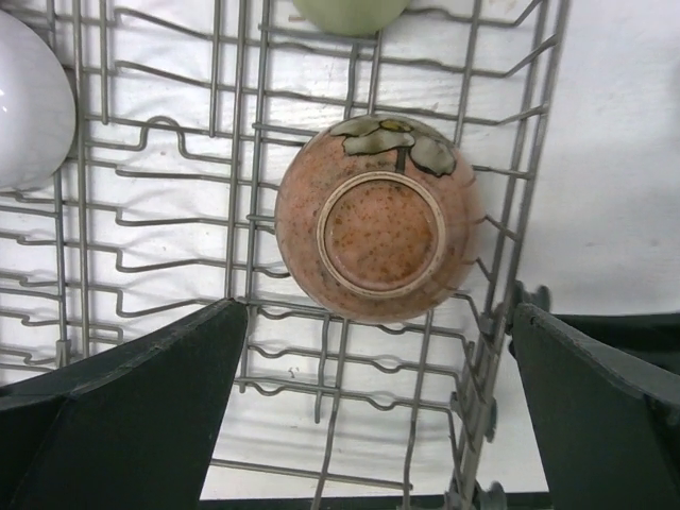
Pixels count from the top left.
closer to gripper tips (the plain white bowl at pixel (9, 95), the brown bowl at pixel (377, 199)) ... brown bowl
